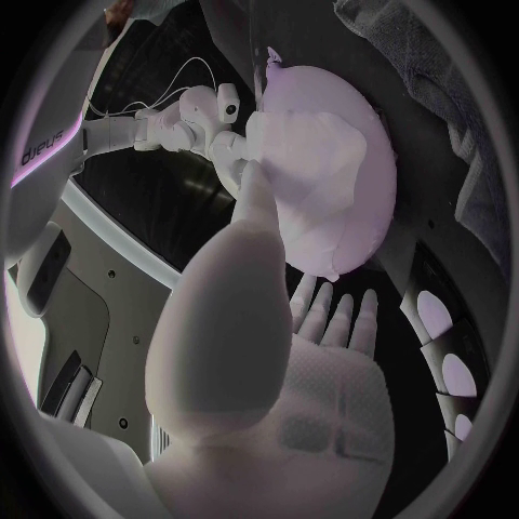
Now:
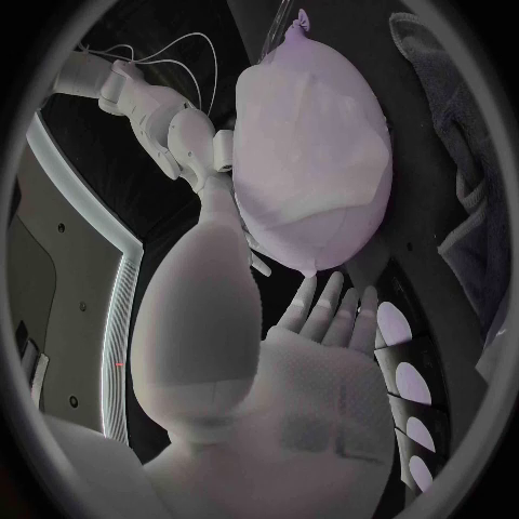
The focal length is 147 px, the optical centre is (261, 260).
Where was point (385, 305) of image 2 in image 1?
[423, 294]
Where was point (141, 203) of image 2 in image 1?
[184, 243]
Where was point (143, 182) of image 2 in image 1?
[183, 223]
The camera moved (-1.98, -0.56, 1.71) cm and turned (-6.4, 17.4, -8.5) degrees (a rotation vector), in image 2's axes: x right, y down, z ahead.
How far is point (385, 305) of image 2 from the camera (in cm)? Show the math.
In image 1: (423, 294)
Lens distortion: too large to triangulate
Depth by eye ≈ 16.6 cm
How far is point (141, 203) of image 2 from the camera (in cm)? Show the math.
In image 1: (184, 243)
Lens distortion: too large to triangulate
Depth by eye ≈ 107.1 cm
